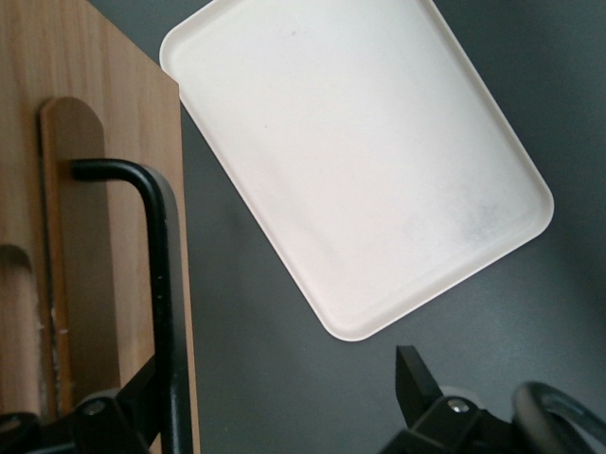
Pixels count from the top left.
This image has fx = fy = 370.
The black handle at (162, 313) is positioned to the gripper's left.
